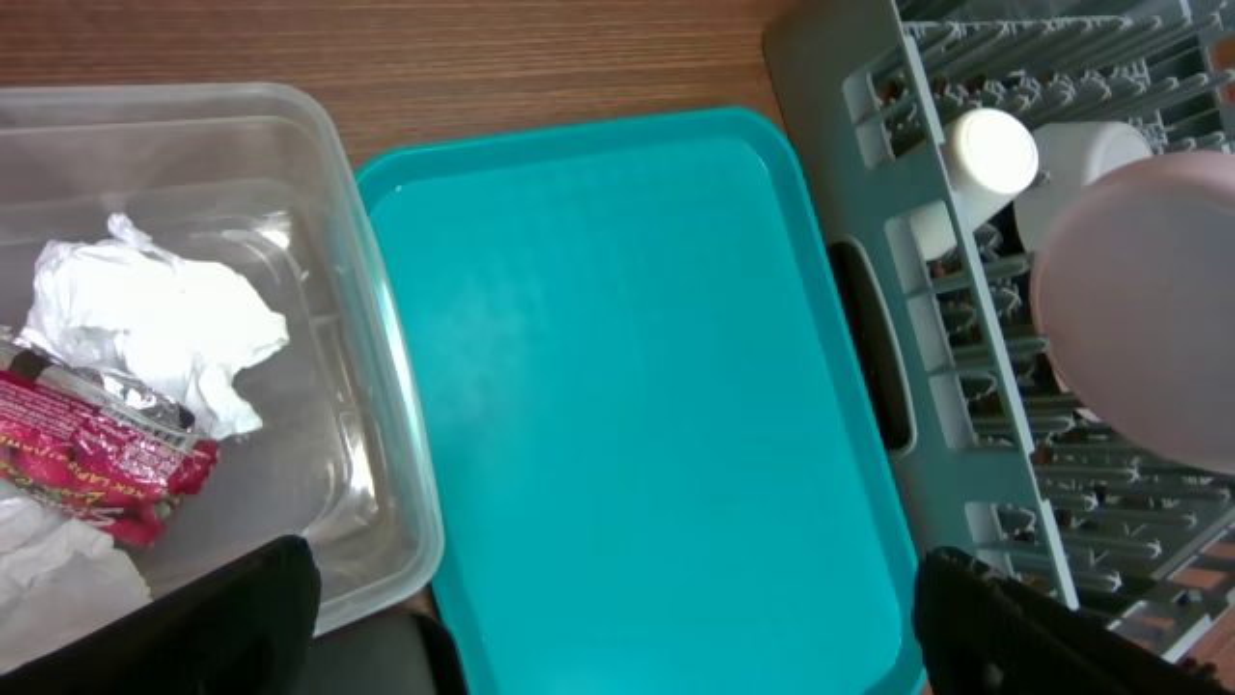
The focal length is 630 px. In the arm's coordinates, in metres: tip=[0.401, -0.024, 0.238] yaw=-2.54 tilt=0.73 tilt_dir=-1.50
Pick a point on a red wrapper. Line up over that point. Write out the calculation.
Red wrapper: at (109, 466)
Going straight down, the gripper lands at: (450, 500)
Gap right in the image ~ -0.116 m
Gap up in the image ~ 0.012 m
Image right, in the arm's axes = (cos(yaw), sin(yaw)) = (cos(-2.54), sin(-2.54)) = (-0.824, -0.566)
Image up, in the arm's axes = (-sin(yaw), cos(yaw)) = (0.566, -0.824)
Move = gap right * image right + gap up * image up = -0.116 * (-0.824, -0.566) + 0.012 * (0.566, -0.824) = (0.102, 0.056) m
New position = tip + move = (0.401, -0.024) + (0.102, 0.056) = (0.503, 0.032) m
Length of the move = sqrt(0.102**2 + 0.056**2) = 0.116 m
Lined up already (within 0.02 m)? 0.116 >= 0.02, so no
